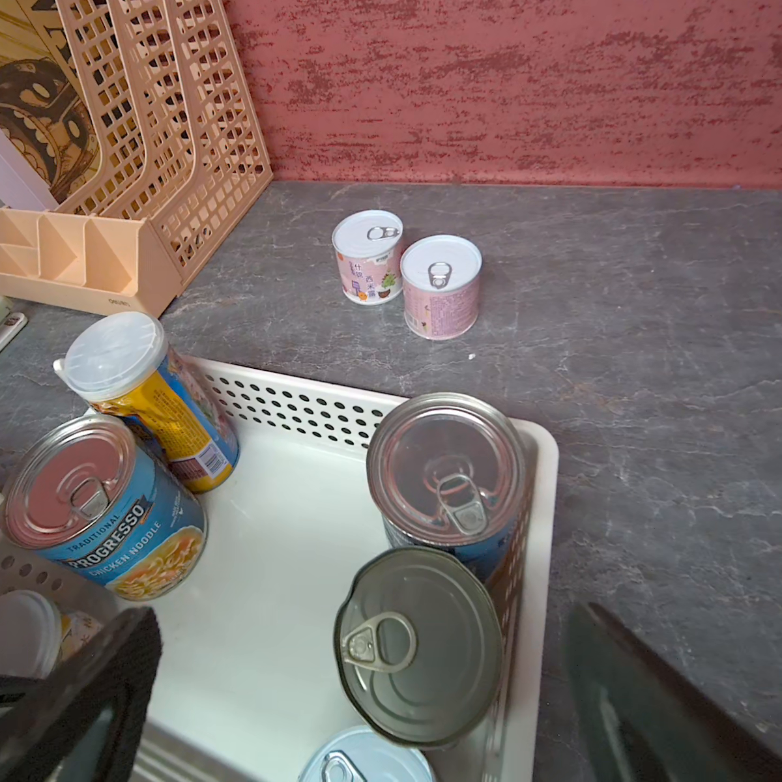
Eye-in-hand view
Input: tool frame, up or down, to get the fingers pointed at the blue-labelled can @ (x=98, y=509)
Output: down
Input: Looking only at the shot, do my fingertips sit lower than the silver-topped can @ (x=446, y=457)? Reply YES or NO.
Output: YES.
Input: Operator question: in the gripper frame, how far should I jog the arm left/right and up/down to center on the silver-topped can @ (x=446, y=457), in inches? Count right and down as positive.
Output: [1.9, 2.1]
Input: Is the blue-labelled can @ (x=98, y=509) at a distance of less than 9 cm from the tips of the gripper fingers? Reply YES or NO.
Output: NO.
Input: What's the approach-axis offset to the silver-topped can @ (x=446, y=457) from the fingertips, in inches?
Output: 5.4
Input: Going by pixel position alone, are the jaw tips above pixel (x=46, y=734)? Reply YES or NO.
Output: YES.
